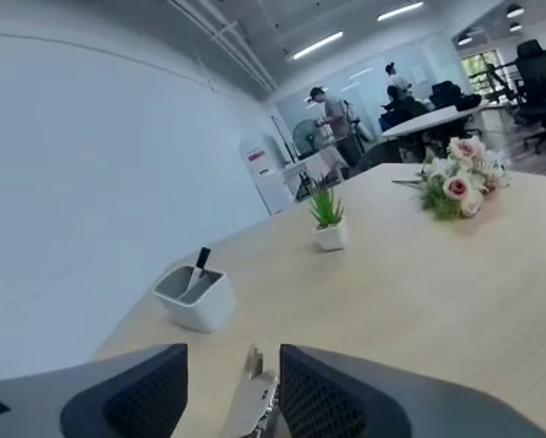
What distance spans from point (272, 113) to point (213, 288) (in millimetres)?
5123

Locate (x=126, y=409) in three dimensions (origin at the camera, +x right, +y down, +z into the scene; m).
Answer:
(-0.048, 0.066, 0.048)

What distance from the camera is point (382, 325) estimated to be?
20.6 centimetres

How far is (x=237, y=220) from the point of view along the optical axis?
72.91 inches

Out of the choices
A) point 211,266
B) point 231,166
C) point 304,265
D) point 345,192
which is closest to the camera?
point 304,265

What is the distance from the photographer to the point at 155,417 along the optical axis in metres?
0.063

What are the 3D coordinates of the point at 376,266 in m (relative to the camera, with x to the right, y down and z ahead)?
(0.150, 0.066, 0.305)

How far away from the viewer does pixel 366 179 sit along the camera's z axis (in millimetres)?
748

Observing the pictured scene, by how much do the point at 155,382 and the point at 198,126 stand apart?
2128 mm

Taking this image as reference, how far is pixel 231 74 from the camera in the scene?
3.940 m

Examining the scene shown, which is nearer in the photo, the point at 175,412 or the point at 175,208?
the point at 175,412

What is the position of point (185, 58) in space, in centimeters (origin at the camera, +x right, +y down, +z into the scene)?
(-100.6, -204.1, 229.3)

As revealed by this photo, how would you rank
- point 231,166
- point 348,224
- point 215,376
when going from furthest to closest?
1. point 231,166
2. point 348,224
3. point 215,376

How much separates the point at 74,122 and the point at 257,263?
1.047 metres

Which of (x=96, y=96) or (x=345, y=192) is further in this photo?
(x=96, y=96)

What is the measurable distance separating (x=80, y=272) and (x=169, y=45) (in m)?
2.712

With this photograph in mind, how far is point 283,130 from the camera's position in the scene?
15.912ft

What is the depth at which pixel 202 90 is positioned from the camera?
236.4 cm

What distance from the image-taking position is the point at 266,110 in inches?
189.85

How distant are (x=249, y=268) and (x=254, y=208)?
1844 millimetres

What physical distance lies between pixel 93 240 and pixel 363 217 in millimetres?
887

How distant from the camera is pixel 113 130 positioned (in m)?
0.931

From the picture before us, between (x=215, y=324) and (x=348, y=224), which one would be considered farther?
(x=348, y=224)
